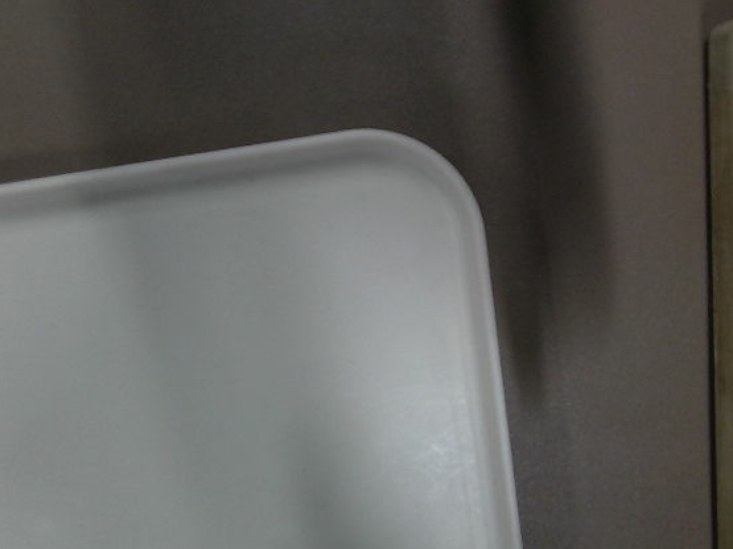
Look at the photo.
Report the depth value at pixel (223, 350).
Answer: 196mm
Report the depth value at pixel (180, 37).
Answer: 180mm
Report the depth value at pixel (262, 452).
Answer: 202mm
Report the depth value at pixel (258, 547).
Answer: 208mm
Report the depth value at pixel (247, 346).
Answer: 196mm
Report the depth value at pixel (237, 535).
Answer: 207mm
